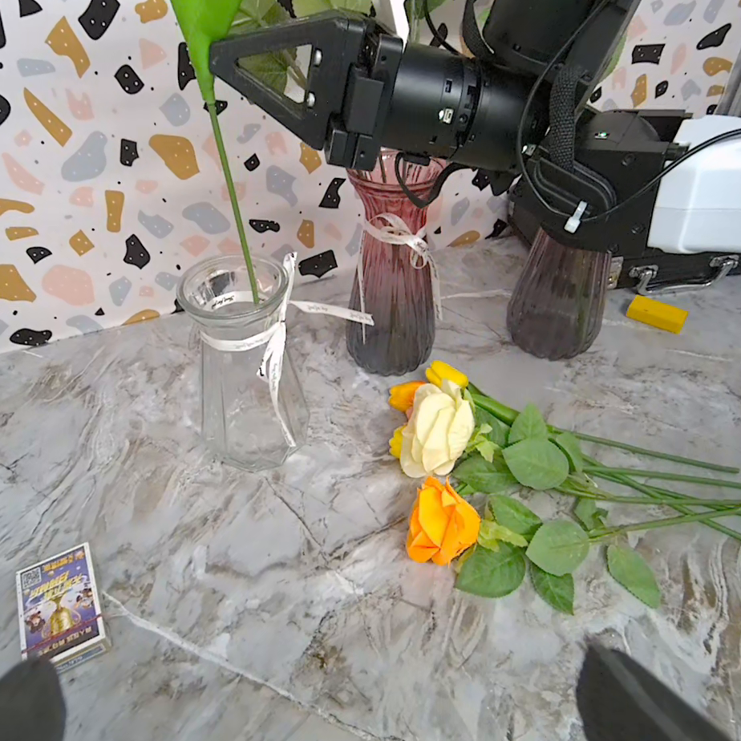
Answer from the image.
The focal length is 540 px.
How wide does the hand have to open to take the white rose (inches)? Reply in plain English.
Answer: Roughly 2.2 in.
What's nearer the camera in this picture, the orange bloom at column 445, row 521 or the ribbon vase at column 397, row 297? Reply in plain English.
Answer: The closer one is the orange bloom.
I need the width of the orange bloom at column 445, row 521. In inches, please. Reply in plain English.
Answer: Just about 2.1 in.
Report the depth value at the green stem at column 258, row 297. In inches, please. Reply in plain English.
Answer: About 17.6 in.
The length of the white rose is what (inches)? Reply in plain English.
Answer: It's 3.3 in long.
